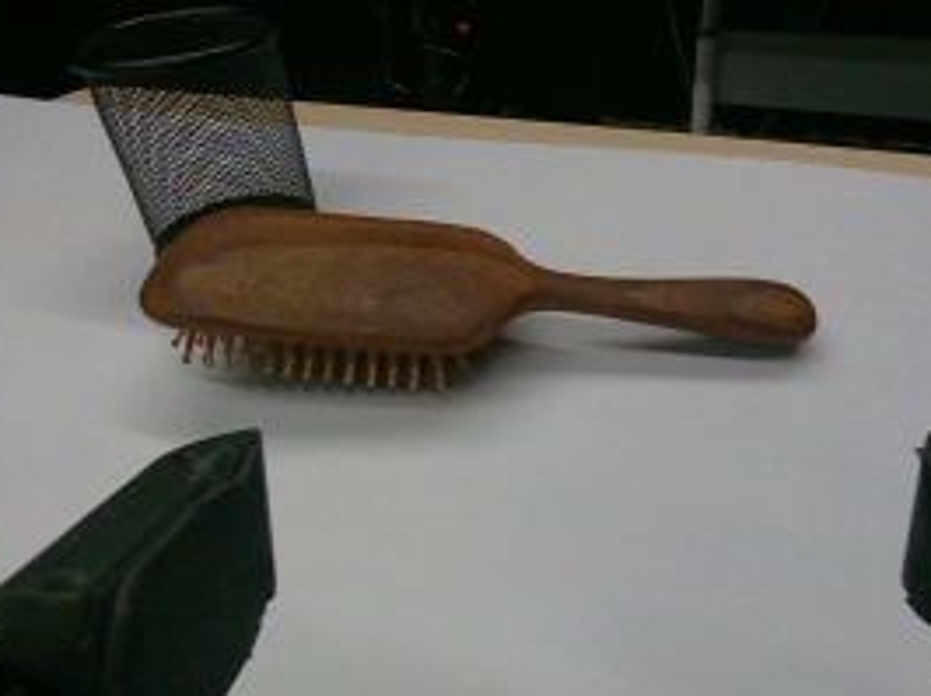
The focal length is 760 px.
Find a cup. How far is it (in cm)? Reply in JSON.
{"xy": [180, 68], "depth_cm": 29.4}
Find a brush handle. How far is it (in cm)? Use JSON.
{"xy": [754, 313], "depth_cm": 26.7}
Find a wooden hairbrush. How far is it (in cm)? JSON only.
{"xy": [306, 295], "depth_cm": 25.3}
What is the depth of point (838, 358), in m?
0.279
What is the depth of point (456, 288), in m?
0.259
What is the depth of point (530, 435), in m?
0.258
